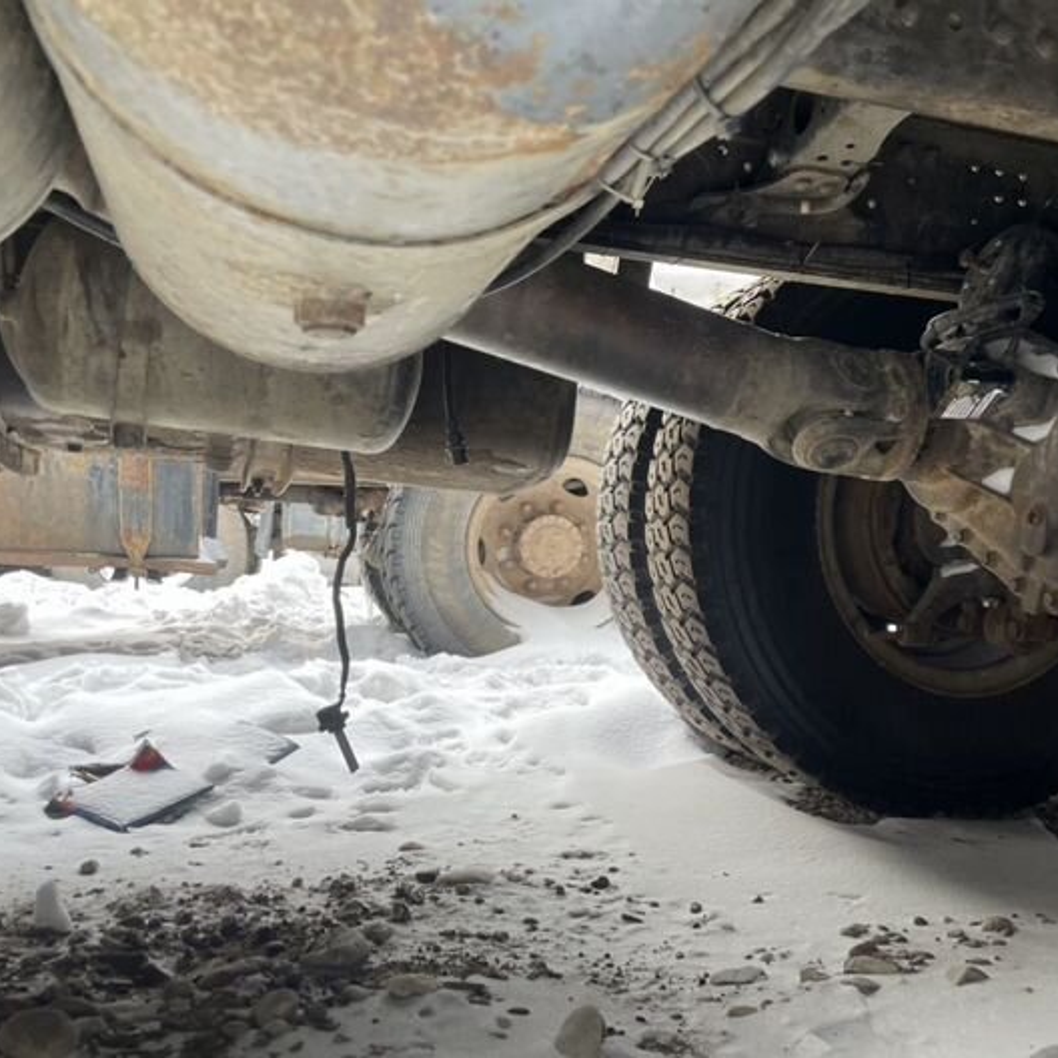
> Find the depth of the hanging cable.
265 cm
> am i right that the spot at (525,431) is further from camera than the dual rear wheel at (840,616)
no
> Compare the depth of the spot at (431,433) and the plastic debris on snow. Which is farther?
the plastic debris on snow
> Given 160 cm, is the spot at (183,399) nearer the camera than that?
no
